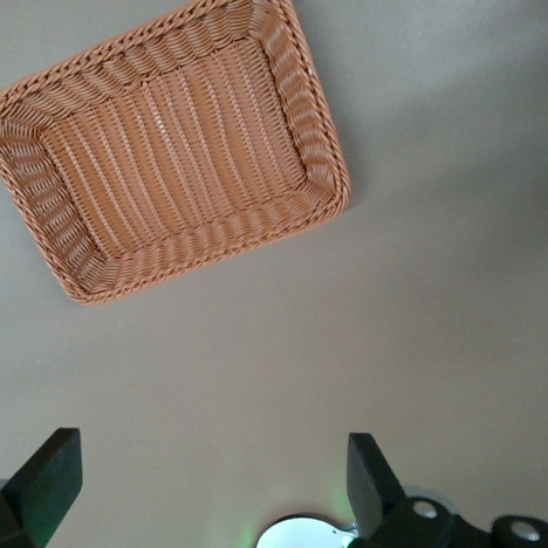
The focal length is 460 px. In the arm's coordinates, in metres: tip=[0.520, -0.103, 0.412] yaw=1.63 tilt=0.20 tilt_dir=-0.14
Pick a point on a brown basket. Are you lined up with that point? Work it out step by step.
Brown basket: pixel (173, 149)
Going straight down, the gripper lands at: (246, 251)
Error right in the image: about -0.084 m
Error up in the image: about 0.111 m
Image right, in the arm's axes = (cos(yaw), sin(yaw)) = (cos(1.63), sin(1.63)) = (-0.059, 0.998)
Image up, in the arm's axes = (-sin(yaw), cos(yaw)) = (-0.998, -0.059)
Move = error right * image right + error up * image up = -0.084 * (-0.059, 0.998) + 0.111 * (-0.998, -0.059) = (-0.106, -0.090) m
New position = tip + move = (0.520, -0.103) + (-0.106, -0.090) = (0.414, -0.193) m
Length of the move = sqrt((-0.106)^2 + (-0.090)^2) = 0.139 m
Lined up (within 0.02 m)? 0.139 >= 0.02, so no
